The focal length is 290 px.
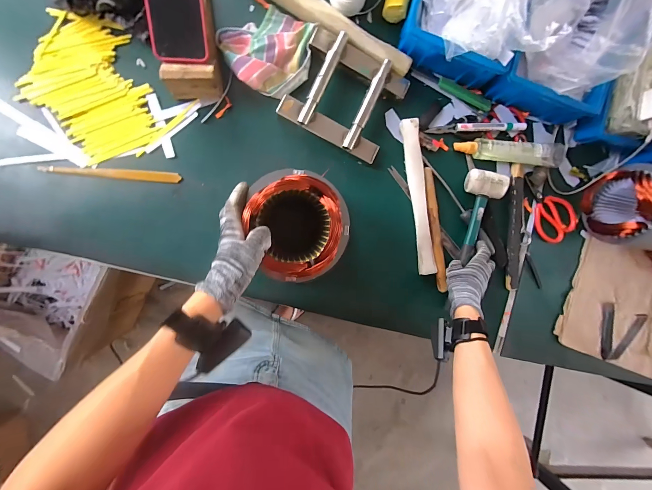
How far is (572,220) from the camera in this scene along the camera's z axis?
2.052 ft

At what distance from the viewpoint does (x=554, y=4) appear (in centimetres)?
46.6

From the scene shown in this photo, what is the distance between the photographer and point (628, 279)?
25.99 inches

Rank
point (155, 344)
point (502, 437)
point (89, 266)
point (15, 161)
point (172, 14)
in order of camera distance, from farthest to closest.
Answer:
point (89, 266) → point (172, 14) → point (15, 161) → point (502, 437) → point (155, 344)

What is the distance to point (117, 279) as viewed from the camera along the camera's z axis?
32.18 inches

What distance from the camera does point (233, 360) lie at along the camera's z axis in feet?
1.478

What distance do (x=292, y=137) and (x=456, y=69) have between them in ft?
1.118

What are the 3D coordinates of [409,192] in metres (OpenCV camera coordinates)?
(0.164, -0.103, 0.570)

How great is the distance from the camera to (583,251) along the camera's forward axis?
0.636 m

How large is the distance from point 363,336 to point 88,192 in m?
1.168

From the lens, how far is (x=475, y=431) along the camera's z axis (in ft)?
1.153

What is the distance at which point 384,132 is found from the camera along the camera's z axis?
566 millimetres

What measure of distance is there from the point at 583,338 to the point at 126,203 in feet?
3.193

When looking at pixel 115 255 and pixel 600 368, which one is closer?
pixel 115 255

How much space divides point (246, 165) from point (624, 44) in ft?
2.168

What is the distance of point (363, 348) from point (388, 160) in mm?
1023

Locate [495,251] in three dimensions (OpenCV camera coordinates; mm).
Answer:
(345, 14, 587)

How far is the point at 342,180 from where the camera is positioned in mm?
572

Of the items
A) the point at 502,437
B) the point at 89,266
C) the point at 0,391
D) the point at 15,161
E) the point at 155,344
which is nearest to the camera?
the point at 155,344

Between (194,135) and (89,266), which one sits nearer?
(194,135)

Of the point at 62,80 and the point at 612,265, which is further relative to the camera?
the point at 612,265

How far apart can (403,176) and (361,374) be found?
3.485 feet

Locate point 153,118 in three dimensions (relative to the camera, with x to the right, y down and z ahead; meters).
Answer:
(-0.299, -0.219, 0.501)
